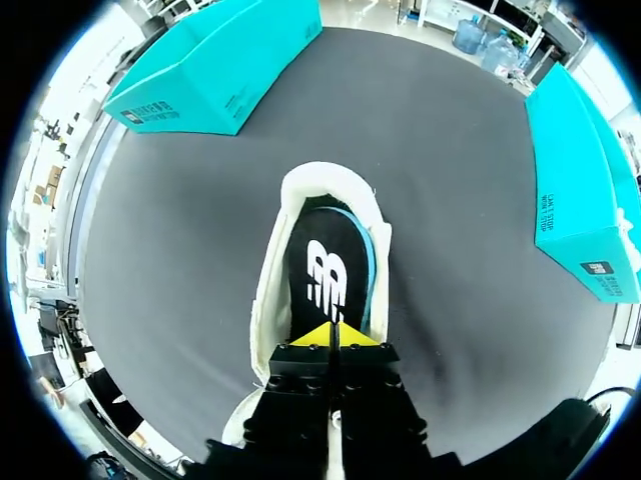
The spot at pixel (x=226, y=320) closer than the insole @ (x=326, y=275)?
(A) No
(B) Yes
(A)
